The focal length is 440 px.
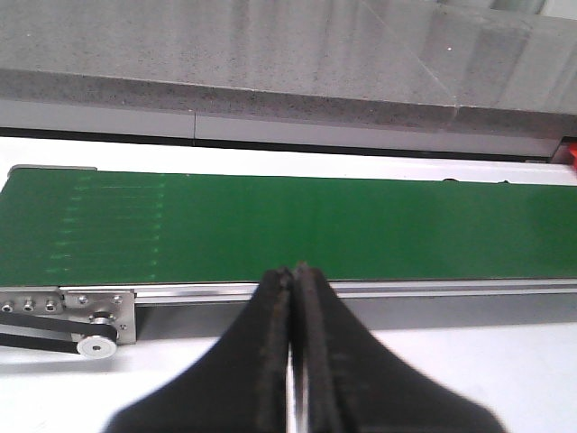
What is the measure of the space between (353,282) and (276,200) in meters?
0.120

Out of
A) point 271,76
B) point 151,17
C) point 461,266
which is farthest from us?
point 151,17

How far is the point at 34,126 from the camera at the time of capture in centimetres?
59.1

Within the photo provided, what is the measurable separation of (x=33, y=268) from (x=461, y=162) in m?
0.599

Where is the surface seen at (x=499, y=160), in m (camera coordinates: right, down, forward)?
(0.346, -0.060, 0.731)

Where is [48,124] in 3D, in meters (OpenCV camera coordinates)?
(-0.320, -0.095, 0.591)

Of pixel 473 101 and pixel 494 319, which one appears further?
pixel 473 101

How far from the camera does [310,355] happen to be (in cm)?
8.1

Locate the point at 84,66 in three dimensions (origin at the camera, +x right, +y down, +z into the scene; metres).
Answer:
(-0.260, -0.165, 0.565)

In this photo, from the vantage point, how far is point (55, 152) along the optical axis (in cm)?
57.4

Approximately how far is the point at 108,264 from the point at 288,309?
29.3cm

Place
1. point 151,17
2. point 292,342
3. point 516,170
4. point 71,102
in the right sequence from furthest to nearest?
point 151,17 → point 516,170 → point 71,102 → point 292,342

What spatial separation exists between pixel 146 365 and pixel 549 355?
0.375 meters

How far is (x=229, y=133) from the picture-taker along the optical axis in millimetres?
635

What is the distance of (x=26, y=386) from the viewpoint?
0.339 m

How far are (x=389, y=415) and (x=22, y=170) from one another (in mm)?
465

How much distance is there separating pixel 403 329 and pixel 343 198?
0.143 m

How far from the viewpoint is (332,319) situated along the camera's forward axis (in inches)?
3.52

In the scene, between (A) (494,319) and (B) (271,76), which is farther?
(B) (271,76)

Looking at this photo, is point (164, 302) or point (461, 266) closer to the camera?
point (164, 302)

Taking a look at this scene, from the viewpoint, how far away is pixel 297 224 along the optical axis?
42.6 centimetres

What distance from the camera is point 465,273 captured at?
1.320 ft

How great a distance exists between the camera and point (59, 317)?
0.340 meters
